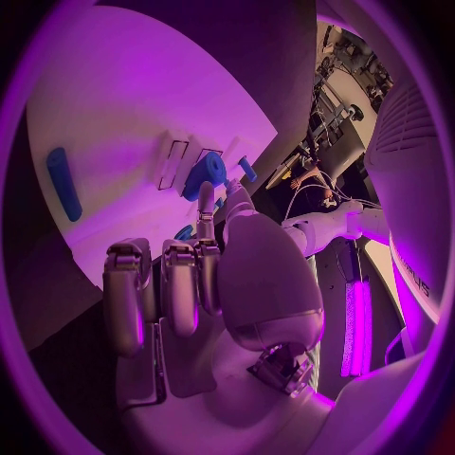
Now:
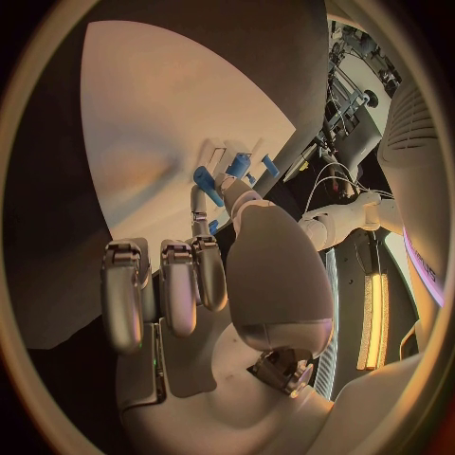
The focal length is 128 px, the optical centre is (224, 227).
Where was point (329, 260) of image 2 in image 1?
[311, 266]
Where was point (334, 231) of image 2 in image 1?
[314, 239]
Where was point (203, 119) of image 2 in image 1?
[159, 106]
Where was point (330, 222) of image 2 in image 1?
[310, 229]
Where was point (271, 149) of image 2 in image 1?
[249, 151]
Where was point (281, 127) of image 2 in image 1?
[262, 130]
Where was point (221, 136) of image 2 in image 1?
[185, 129]
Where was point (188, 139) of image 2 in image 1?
[141, 130]
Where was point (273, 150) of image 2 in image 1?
[252, 153]
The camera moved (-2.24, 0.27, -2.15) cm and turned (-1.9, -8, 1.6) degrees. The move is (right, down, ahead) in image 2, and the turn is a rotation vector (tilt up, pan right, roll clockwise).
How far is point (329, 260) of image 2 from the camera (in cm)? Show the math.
Match in image 1: (311, 266)
Lens distortion: too large to triangulate
Estimated depth ~ 237.7 cm
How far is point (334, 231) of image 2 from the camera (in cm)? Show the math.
Match in image 1: (314, 239)
Lens distortion: too large to triangulate
Estimated depth ~ 32.9 cm
